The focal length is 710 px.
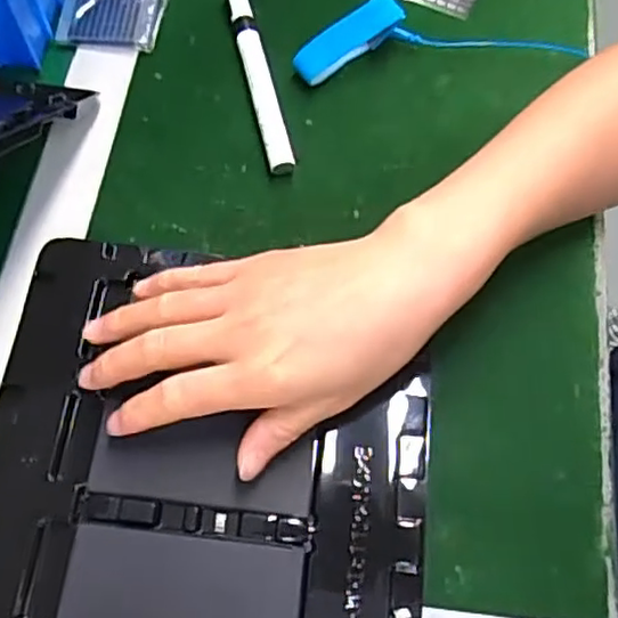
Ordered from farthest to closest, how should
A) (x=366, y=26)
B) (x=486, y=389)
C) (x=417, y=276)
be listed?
1. (x=366, y=26)
2. (x=486, y=389)
3. (x=417, y=276)

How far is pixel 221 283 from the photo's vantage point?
0.353 meters

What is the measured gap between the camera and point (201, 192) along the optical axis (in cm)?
42.0

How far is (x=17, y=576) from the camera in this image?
34.6 cm

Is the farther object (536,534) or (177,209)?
(177,209)

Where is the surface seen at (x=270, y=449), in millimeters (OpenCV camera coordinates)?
(-18, 64, 340)

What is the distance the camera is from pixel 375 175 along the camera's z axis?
0.429m

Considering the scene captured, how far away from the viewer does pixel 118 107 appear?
1.419 ft

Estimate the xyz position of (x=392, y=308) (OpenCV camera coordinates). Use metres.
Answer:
(0.038, -0.002, 0.326)

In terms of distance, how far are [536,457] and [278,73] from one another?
27.3cm

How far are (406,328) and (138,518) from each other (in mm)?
158

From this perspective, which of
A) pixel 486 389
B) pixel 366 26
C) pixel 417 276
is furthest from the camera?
pixel 366 26

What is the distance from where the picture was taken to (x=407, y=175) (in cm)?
42.8

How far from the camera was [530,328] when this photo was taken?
1.290 feet

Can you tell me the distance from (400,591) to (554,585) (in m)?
0.075

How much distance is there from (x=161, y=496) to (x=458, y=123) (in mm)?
281

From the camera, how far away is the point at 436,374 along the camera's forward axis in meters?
0.382

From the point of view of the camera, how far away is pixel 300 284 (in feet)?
1.098

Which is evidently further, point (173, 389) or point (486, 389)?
point (486, 389)

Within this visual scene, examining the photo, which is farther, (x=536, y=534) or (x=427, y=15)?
(x=427, y=15)

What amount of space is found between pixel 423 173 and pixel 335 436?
0.167 metres

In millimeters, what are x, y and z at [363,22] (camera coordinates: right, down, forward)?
(33, -178, 424)

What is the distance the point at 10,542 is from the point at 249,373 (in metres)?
0.144
